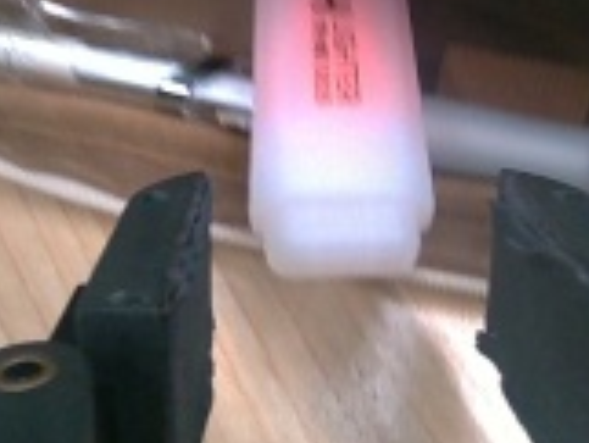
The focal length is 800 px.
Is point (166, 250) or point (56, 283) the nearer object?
point (166, 250)

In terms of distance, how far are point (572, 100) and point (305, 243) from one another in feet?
0.19

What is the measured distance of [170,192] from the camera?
0.303 feet

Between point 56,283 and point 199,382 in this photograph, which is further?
point 56,283

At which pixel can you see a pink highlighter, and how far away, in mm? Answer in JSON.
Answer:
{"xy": [338, 56], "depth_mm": 121}

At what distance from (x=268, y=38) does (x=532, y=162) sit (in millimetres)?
47

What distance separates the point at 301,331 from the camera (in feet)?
0.45

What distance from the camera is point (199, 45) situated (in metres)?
0.15

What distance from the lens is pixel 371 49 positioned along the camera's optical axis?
12.2cm

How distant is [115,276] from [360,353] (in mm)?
70

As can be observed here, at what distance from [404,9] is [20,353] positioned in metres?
0.09

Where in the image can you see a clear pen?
(243,89)

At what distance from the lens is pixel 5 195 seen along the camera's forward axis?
150 millimetres

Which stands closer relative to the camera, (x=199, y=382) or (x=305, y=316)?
(x=199, y=382)

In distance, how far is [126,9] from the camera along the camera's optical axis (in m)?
0.15

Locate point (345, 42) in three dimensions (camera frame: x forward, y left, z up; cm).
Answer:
(12.2, -0.8, 2.8)

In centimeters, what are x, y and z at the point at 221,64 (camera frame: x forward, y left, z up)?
(14.5, 1.4, 2.9)

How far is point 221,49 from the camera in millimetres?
150

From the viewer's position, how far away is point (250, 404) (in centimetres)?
13.3
